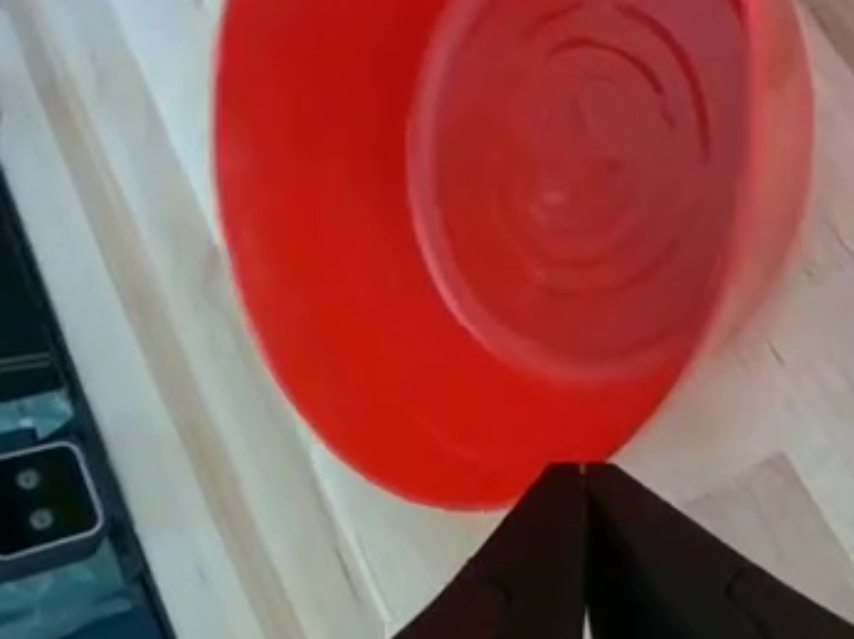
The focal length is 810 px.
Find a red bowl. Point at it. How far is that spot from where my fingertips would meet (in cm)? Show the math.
Where the fingertips would meet: pixel (601, 512), depth: about 10.9 cm
Red bowl: pixel (514, 107), depth: about 16.3 cm
Ahead = object depth - fingertip depth = 16.3 - 10.9 = 5.4 cm
Right of the fingertips: about -1.2 cm
Down from the fingertips: about -7.3 cm
Total distance = sqrt(ahead^2 + right^2 + down^2) = sqrt(5.4^2 + (-1.2)^2 + (-7.3)^2) = 9.2 cm
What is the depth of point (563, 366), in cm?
16.2
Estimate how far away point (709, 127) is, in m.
0.138
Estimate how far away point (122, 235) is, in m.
0.308
